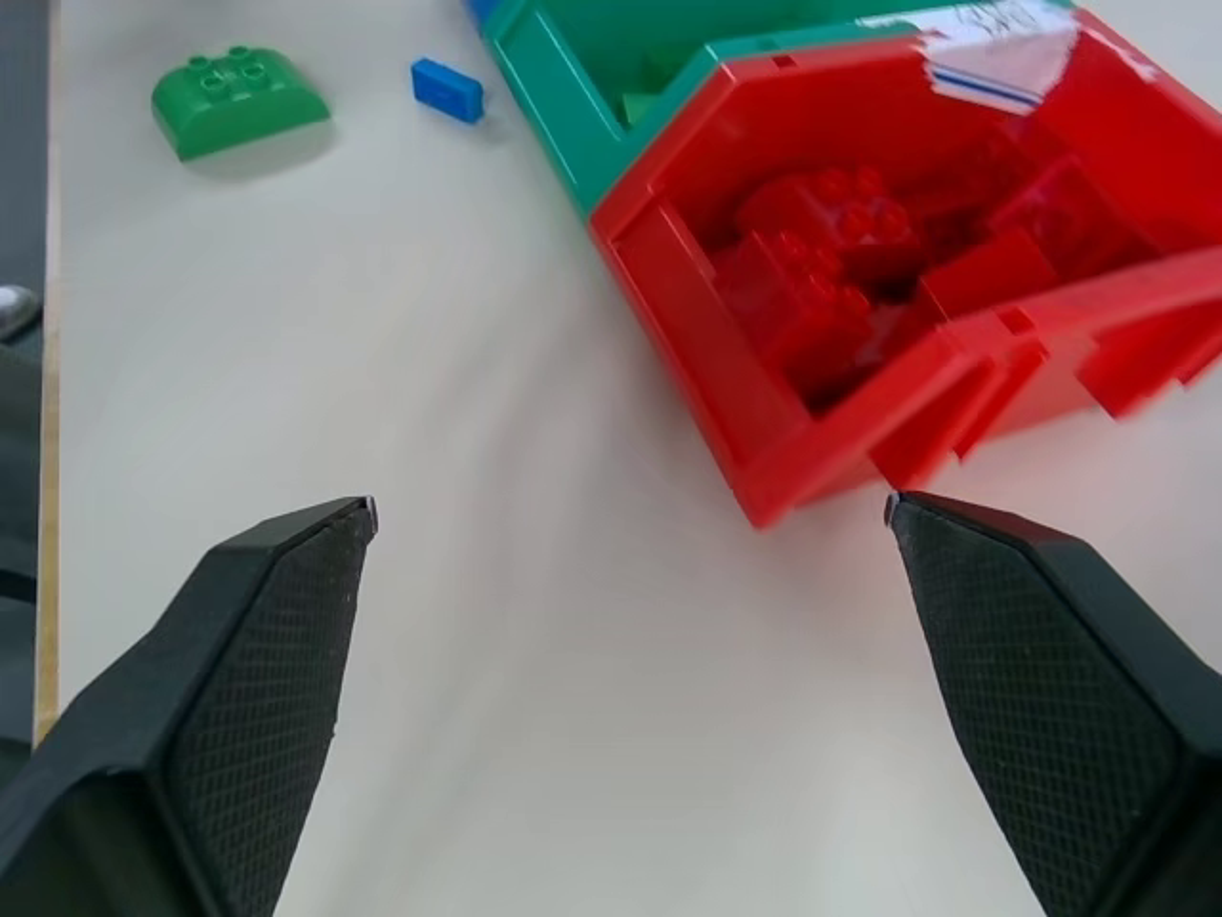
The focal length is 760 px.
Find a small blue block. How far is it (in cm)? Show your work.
Pixel: (447, 90)
Edge pixels: (410, 74), (481, 106)
Apparent size = √((481 - 410)² + (106 - 74)²) = 78 px
Actual size ≈ 3.4 cm
Distance = focal length · actual size / apparent size = 760 · 3.4 / 78 = 33.1 cm
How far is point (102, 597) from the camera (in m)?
0.20
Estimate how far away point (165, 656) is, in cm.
6.2
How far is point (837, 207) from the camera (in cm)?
23.4
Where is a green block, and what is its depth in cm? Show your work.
Pixel: (218, 104)
Edge pixels: (157, 118), (300, 76)
Apparent size = √((300 - 157)² + (118 - 76)²) = 149 px
Actual size ≈ 5.8 cm
Distance = focal length · actual size / apparent size = 760 · 5.8 / 149 = 29.6 cm
